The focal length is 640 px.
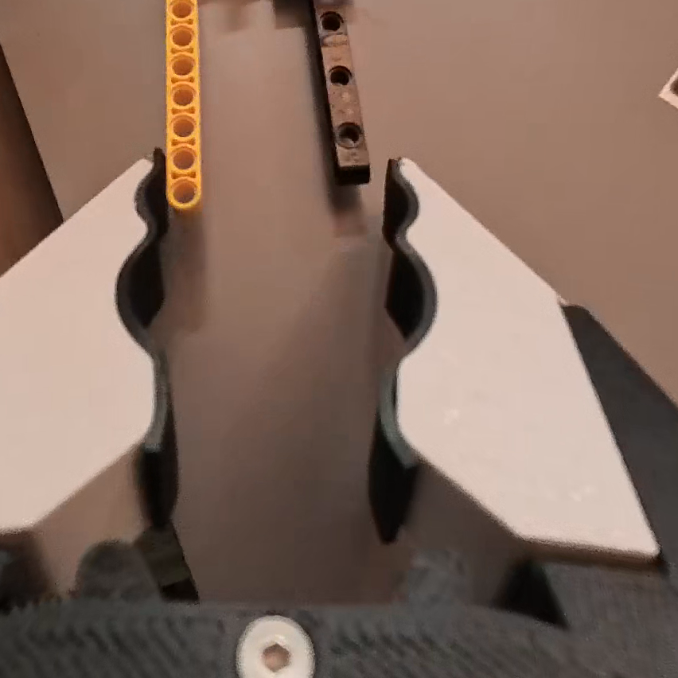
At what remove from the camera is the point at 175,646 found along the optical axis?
0.055 m

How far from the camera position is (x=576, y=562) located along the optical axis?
6.9 centimetres

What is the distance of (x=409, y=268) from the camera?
0.340ft

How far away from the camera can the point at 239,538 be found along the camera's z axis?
0.487 feet

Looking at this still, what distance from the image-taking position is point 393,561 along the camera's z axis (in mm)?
152

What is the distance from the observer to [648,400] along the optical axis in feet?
0.274

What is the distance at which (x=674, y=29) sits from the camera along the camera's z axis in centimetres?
18.3

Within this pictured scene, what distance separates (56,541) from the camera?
0.217 feet

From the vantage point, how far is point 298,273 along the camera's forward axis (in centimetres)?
15.8
